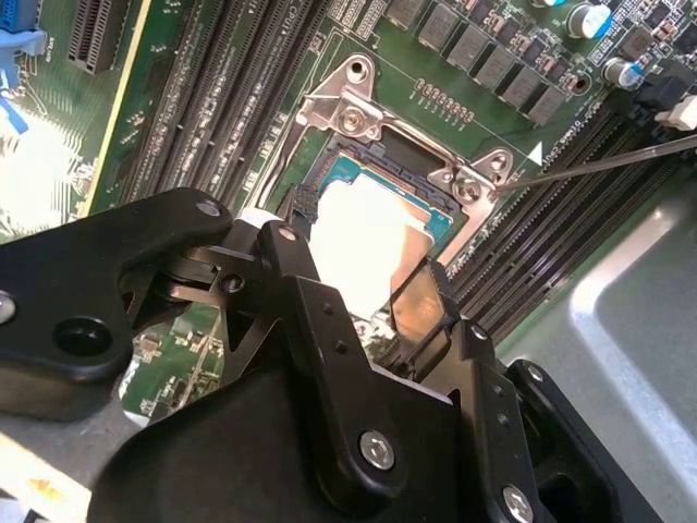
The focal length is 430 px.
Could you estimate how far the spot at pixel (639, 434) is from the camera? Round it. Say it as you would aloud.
Five inches

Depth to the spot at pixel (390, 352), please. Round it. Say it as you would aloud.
Eight inches

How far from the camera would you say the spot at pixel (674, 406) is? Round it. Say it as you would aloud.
Five inches

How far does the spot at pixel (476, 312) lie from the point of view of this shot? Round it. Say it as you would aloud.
Seven inches

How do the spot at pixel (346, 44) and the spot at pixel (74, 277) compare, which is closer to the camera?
The spot at pixel (74, 277)

